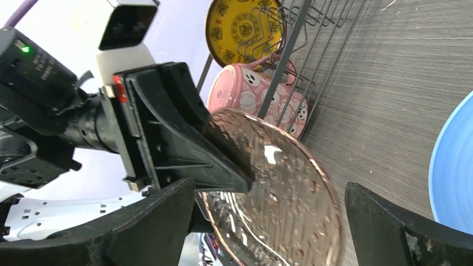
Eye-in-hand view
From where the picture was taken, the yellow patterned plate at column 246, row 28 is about 50 cm away.
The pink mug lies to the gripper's left.
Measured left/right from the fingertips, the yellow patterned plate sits 5 cm left.
